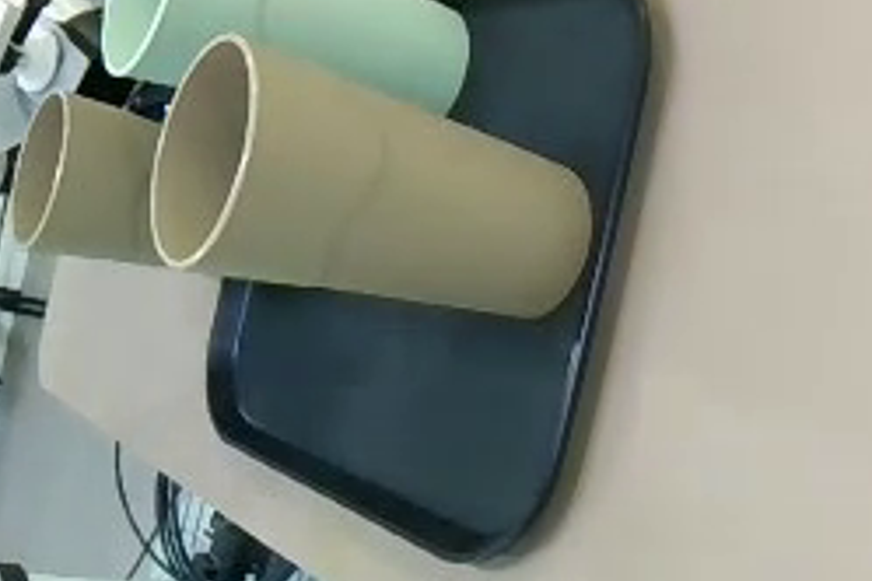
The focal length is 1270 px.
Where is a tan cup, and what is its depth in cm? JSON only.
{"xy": [295, 176], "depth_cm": 42.2}
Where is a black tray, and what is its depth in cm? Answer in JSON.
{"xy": [428, 418], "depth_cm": 57.9}
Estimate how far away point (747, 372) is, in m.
0.41
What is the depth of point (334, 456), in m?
0.65
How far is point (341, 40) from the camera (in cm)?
54.9
